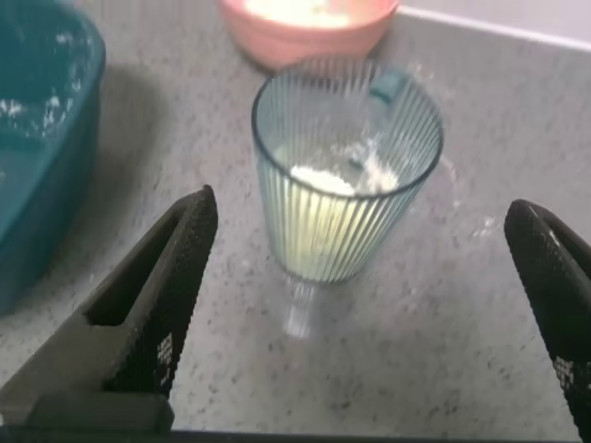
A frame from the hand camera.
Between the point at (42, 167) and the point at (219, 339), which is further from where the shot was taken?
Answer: The point at (219, 339), it's more distant.
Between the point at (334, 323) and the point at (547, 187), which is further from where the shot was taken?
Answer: The point at (547, 187), it's more distant.
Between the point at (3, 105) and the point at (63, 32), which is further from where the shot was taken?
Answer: The point at (3, 105), it's more distant.
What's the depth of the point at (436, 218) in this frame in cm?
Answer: I'd estimate 27.9 centimetres.
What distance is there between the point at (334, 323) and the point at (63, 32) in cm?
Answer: It's about 23.4 centimetres.
